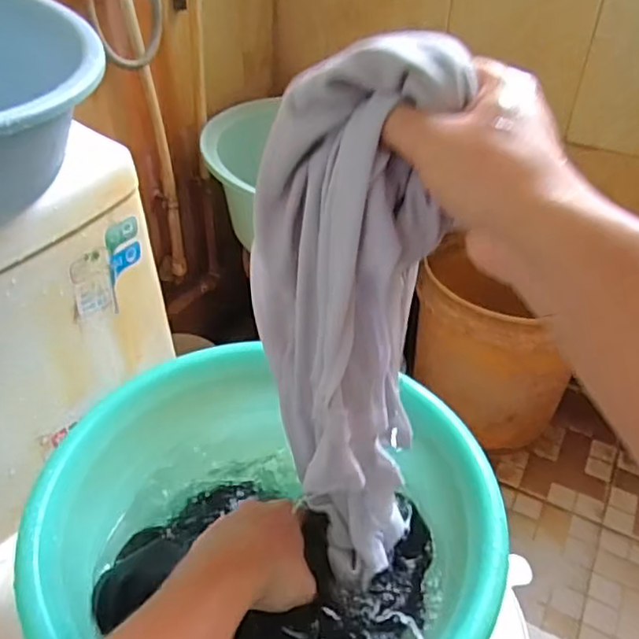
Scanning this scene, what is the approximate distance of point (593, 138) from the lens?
1.12 metres

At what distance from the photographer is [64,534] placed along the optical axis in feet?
1.52

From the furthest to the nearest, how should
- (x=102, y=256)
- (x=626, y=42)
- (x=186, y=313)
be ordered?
(x=186, y=313) > (x=626, y=42) > (x=102, y=256)

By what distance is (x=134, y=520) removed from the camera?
0.55m

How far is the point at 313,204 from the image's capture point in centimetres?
36.3

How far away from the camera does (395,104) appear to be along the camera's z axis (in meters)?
0.31

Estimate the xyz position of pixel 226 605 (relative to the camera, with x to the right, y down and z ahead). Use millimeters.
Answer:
(-54, 165, 353)

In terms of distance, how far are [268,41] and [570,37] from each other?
0.58m

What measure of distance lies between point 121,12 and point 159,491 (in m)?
0.71

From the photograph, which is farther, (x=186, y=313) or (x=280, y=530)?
(x=186, y=313)

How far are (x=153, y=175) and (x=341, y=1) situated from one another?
0.50m

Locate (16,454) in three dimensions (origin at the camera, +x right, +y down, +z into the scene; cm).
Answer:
(-30.5, 13.6, 61.4)

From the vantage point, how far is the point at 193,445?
58.7 centimetres

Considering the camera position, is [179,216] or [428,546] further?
[179,216]

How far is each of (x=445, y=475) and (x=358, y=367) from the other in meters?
0.19

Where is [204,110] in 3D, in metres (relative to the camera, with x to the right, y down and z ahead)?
(-0.206, -0.374, 1.092)

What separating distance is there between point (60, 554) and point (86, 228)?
0.31 meters

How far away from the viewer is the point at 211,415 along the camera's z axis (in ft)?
1.92

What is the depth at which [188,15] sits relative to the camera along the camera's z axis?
1.01 meters

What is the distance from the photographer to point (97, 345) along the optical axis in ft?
2.17

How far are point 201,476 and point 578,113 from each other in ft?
3.09

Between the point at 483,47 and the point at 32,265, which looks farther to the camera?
the point at 483,47

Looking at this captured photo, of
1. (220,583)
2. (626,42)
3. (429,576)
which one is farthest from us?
(626,42)
